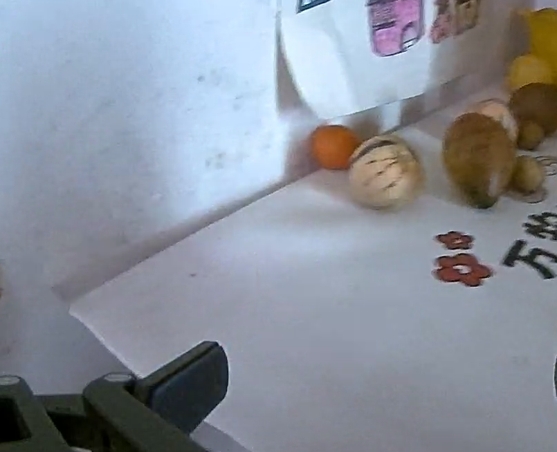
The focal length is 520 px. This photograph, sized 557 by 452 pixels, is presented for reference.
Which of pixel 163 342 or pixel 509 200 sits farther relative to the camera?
pixel 509 200

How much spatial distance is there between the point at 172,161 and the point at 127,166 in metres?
0.031

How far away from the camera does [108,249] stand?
266 mm

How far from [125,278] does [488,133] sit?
0.809 ft

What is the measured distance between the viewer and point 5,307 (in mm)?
224

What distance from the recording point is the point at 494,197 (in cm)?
31.6

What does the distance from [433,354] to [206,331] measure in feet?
0.336

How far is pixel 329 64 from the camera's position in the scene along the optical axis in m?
0.336

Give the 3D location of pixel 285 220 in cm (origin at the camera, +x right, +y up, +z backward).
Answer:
(0.4, 0.4, -31.3)

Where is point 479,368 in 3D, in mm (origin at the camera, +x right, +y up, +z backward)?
(85, -63, -204)

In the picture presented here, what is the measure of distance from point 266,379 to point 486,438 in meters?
0.091

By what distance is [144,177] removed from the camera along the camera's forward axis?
0.892ft

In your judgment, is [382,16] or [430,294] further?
[382,16]

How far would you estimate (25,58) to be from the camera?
7.77 inches

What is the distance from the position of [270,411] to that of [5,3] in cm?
19.9

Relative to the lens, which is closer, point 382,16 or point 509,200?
point 509,200

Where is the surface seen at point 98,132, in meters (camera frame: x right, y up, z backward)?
(-0.091, 0.045, -0.241)

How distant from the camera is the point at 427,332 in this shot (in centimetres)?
22.6

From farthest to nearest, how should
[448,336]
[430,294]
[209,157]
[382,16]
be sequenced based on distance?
[382,16], [209,157], [430,294], [448,336]

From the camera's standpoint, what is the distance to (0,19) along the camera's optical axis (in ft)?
0.594

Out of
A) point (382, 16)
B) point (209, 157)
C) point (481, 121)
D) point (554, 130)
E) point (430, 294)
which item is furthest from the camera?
point (554, 130)

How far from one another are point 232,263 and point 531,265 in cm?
16.8

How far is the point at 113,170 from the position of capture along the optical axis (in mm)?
255
